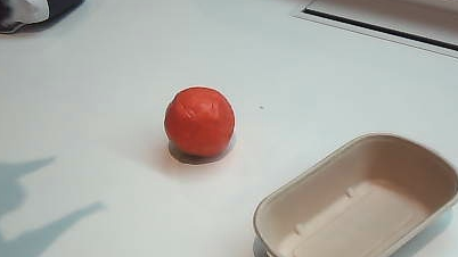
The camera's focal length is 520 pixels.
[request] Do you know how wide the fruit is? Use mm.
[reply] 71 millimeters
